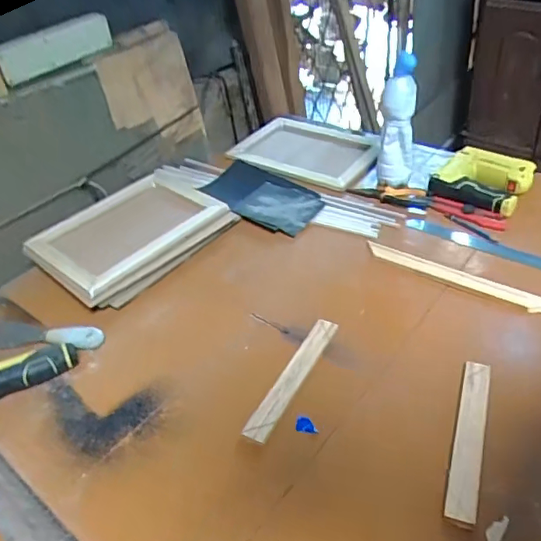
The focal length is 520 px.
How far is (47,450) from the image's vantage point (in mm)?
617

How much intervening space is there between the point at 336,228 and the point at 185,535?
549 mm

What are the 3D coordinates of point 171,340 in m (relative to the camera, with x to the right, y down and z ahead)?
(-0.141, 0.100, 0.737)

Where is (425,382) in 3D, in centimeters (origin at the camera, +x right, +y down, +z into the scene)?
(19.8, 14.2, 66.0)

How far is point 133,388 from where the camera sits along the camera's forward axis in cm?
68.0

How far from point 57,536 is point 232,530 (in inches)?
7.05

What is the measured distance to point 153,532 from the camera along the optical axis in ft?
1.73

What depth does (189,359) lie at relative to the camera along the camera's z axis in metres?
0.72

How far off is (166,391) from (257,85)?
0.86m

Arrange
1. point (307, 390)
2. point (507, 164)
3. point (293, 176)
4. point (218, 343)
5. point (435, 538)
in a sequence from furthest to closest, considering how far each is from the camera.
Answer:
point (293, 176), point (507, 164), point (218, 343), point (307, 390), point (435, 538)

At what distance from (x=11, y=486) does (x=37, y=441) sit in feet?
0.21

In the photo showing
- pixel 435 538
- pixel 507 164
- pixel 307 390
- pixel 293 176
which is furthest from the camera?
pixel 293 176

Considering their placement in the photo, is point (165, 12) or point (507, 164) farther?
point (165, 12)

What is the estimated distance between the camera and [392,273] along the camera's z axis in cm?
80.7

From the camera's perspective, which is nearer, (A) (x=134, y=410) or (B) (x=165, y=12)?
(A) (x=134, y=410)

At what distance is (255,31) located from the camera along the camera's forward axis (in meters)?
1.19

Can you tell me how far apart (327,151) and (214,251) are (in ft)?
1.25

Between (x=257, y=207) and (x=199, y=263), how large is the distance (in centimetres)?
16.6

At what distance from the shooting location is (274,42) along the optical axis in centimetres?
121.1

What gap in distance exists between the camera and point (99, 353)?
0.72m

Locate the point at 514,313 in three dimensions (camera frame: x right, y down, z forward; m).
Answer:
(0.344, 0.061, 0.728)

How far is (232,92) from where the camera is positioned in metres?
1.30

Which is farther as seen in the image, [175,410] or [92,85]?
[92,85]
